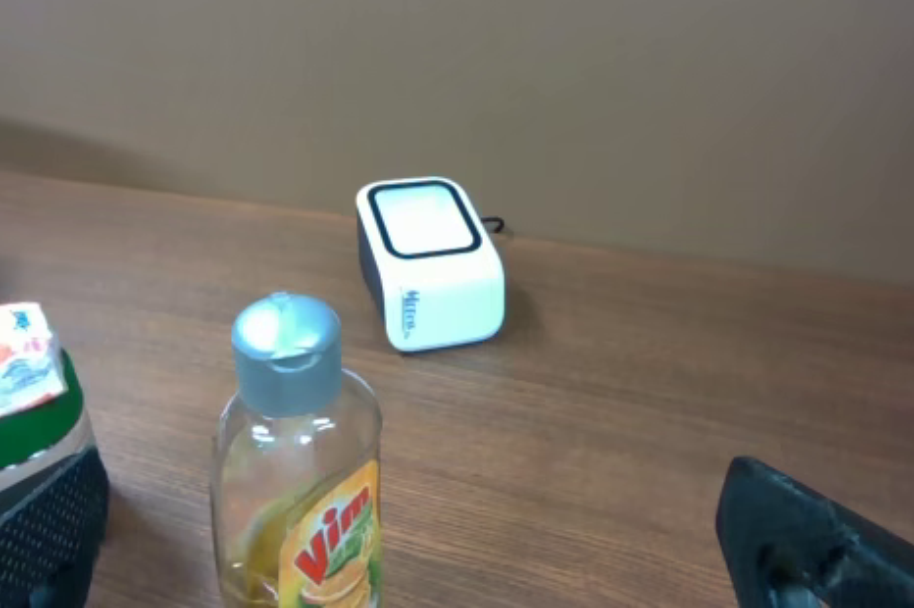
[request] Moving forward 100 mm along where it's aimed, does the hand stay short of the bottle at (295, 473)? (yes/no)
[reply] No.
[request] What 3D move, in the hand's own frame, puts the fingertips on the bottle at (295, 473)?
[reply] Left 35 mm, down 64 mm, forward 70 mm.
